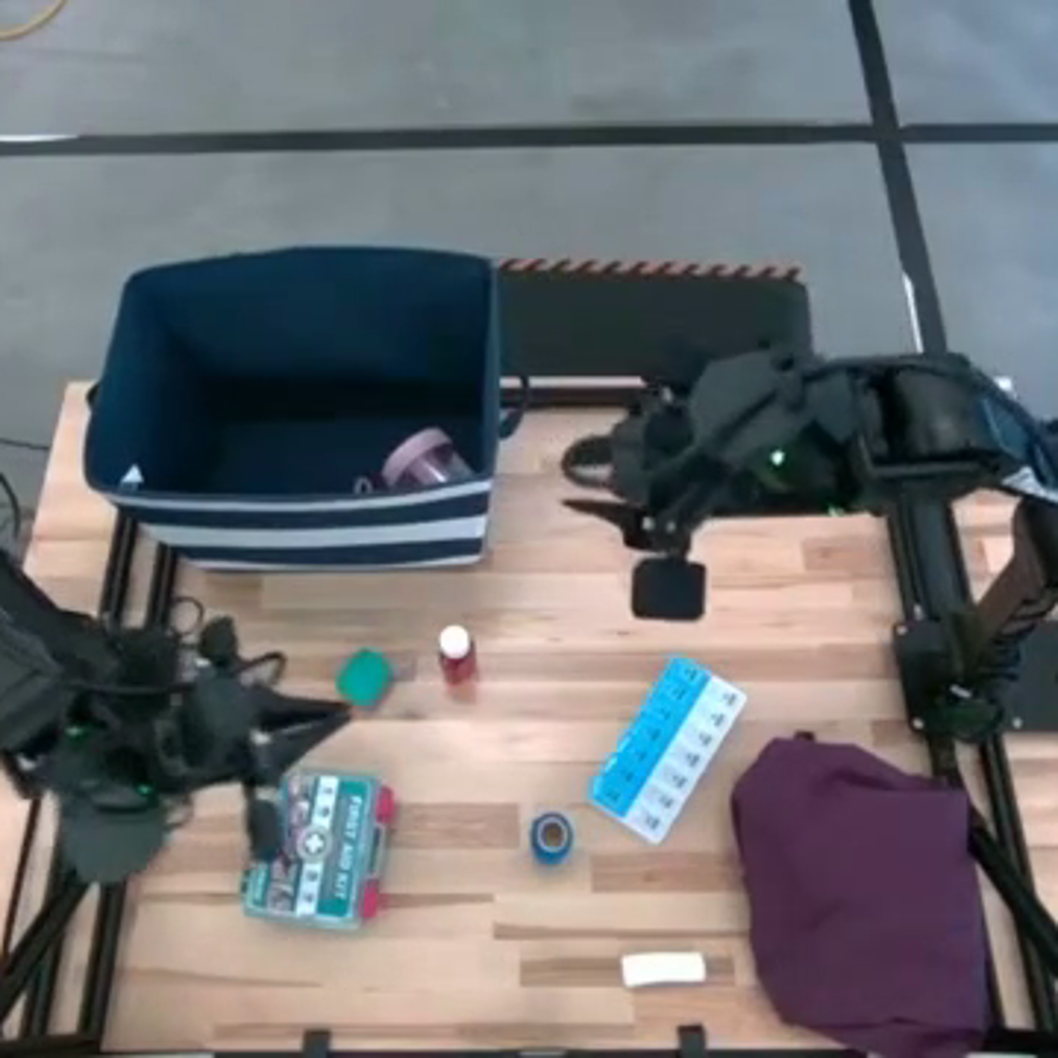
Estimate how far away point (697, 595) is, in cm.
61.3
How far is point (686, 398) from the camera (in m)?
0.62
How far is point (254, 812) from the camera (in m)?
0.66
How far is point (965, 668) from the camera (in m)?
0.89
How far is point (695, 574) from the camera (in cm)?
61.0
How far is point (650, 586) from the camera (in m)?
0.58
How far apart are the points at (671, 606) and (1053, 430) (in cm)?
25.5
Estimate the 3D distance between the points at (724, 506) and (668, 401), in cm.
8.9
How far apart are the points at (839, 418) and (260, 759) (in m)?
0.47
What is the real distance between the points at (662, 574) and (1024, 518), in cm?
31.1
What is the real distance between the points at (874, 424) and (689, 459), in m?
0.11
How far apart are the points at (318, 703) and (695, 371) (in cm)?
38.4
